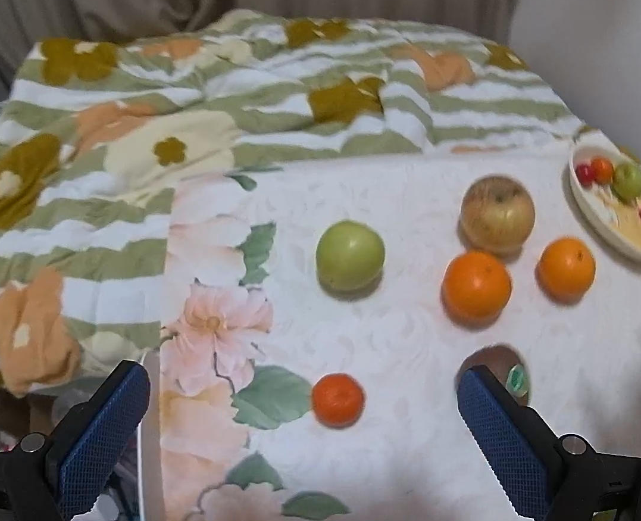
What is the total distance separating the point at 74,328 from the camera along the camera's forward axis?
477 millimetres

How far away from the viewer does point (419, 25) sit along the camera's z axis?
3.644 feet

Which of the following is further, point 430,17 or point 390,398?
point 430,17

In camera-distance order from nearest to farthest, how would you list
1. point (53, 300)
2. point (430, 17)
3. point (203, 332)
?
point (203, 332) < point (53, 300) < point (430, 17)

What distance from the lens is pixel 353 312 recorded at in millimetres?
291

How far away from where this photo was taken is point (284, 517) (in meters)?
0.201

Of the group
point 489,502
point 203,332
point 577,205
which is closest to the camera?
point 489,502

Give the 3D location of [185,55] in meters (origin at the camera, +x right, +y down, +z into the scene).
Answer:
(-0.364, -0.562, 0.842)

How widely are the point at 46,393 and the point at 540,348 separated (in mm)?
742

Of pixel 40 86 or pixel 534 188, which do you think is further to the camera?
pixel 40 86

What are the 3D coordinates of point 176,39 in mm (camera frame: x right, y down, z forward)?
(-448, -704, 944)

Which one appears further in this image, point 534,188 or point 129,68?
point 129,68

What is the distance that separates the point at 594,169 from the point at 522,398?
34.8 cm

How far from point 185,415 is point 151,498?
0.070m

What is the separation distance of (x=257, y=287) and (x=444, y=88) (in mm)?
813

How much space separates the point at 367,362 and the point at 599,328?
23.7cm

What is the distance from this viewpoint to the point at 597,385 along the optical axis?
0.804 feet

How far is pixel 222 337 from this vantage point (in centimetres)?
27.6

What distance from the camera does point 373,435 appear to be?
0.773ft

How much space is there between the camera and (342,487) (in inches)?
8.43

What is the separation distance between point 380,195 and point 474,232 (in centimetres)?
10.5

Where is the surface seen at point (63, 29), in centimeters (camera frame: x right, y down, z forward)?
(-92.3, -84.6, 88.5)

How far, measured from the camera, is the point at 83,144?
0.666 metres
